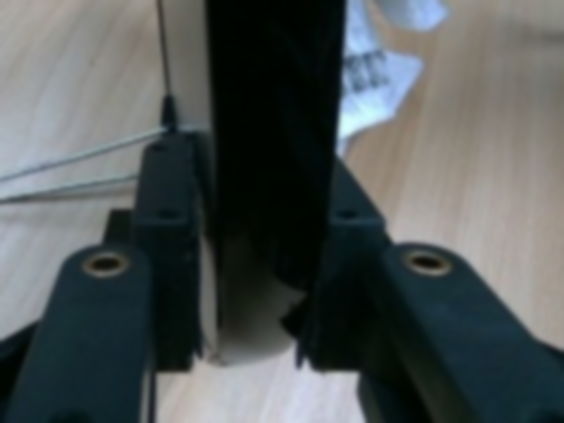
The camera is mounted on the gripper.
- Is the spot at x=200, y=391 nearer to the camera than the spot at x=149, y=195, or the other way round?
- The spot at x=149, y=195.
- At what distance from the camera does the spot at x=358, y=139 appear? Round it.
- Approximately 26 centimeters.
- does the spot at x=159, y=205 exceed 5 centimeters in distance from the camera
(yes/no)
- Yes.
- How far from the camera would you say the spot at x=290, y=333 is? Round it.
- Approximately 9 centimeters.
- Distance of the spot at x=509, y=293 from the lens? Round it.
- Approximately 24 centimeters.
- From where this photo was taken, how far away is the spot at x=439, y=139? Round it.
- Approximately 28 centimeters.
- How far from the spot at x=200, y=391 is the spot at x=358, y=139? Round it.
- Approximately 14 centimeters.
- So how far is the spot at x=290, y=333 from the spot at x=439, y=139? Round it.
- Approximately 21 centimeters.
